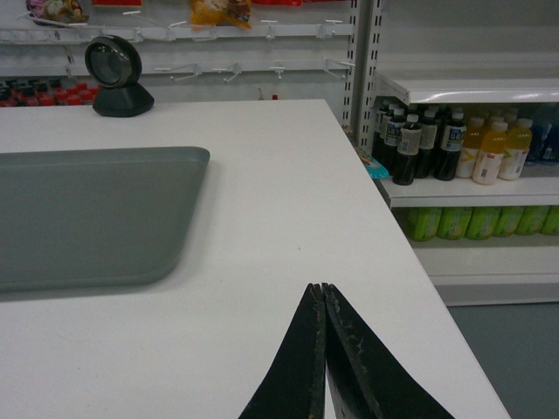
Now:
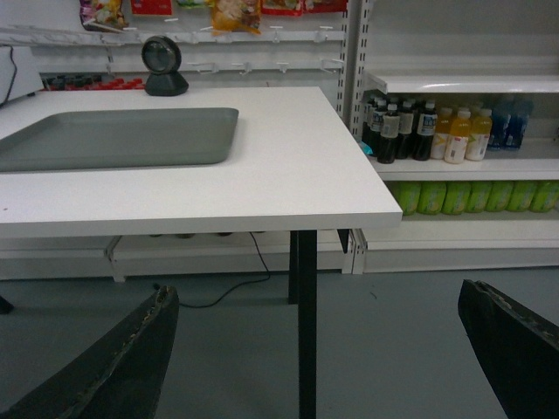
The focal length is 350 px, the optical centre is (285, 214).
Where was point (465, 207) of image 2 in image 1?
[492, 231]
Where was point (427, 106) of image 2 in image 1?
[454, 115]
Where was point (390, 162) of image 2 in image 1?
[408, 184]
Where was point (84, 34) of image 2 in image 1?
[35, 30]
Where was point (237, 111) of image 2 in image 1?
[207, 152]
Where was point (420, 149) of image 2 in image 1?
[444, 167]
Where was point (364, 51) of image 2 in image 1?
[377, 48]
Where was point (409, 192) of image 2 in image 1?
[428, 215]
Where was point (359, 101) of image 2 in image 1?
[369, 107]
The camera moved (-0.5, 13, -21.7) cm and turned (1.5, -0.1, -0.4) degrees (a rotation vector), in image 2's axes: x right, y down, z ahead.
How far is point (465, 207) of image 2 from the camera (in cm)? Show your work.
Same point in image 1: (492, 231)
Lens distortion: small
Corrected for the turn = (492, 231) rotated by (-1.5, 0.1, 0.4) degrees = (493, 242)
Disparity in y = 242 − 207 = 35 px
Pixels from centre = 242 − 214 = 28 px
Depth = (focal length × move down − pixels from centre × move ahead) / disparity = (350 × 13 − 28 × (-21.7)) / 35 = (4550 − (-607.6)) / 35 = 5157.6 / 35 = 147.4 cm
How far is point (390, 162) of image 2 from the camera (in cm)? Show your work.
Same point in image 1: (408, 184)
Lens distortion: small
Corrected for the turn = (408, 184) rotated by (-1.5, 0.1, 0.4) degrees = (409, 194)
Disparity in y = 194 − 162 = 32 px
Pixels from centre = 194 − 214 = -20 px
Depth = (focal length × move down − pixels from centre × move ahead) / disparity = (350 × 13 − (-20) × (-21.7)) / 32 = (4550 − 434) / 32 = 4116 / 32 = 128.6 cm
